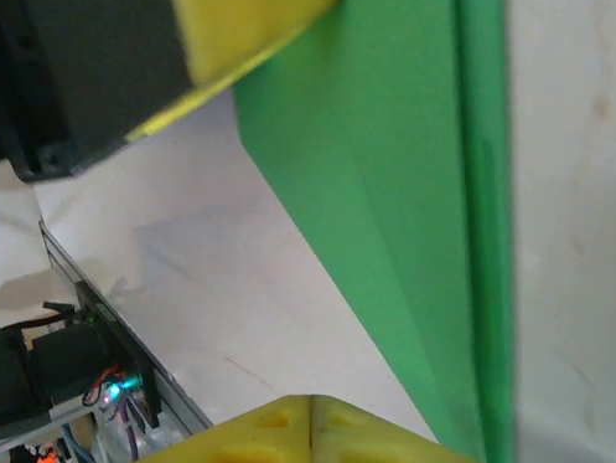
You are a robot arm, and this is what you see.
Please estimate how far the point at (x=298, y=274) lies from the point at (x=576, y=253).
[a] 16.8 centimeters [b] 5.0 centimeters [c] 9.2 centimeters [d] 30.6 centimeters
c
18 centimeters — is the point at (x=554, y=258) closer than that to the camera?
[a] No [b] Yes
b
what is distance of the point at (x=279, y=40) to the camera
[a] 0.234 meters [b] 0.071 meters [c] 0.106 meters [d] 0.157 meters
c
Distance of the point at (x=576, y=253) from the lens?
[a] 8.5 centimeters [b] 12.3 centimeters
a
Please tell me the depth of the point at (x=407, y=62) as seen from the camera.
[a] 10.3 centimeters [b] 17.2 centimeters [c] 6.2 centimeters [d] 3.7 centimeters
a
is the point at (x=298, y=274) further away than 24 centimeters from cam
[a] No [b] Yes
a
